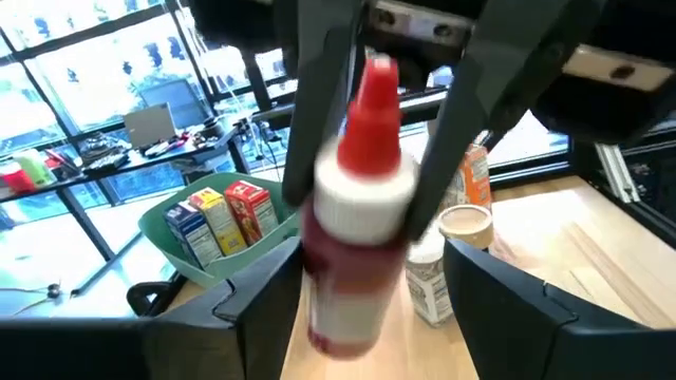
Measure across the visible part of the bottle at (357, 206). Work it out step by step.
Real size ≈ 2.5 cm
Edge pixels: (309, 200), (403, 213)
Size in pixels = √((403 - 309)² + (213 - 200)²) = 95 px
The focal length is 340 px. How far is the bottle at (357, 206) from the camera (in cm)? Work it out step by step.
Distance from the camera = focal length × real size / size in pixels = 340 × 2.5 / 95 = 8.9 cm
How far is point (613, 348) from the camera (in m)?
0.05
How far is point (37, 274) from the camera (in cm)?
279.9
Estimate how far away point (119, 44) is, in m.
3.05
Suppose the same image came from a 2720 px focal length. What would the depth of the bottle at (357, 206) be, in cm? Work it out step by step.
Distance from the camera = focal length × real size / size in pixels = 2720 × 2.5 / 95 = 71.6 cm
